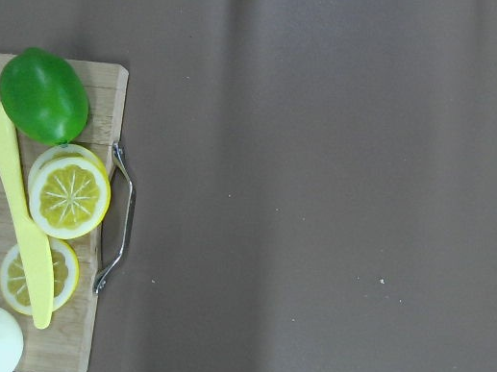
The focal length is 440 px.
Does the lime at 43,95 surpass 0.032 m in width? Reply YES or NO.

YES

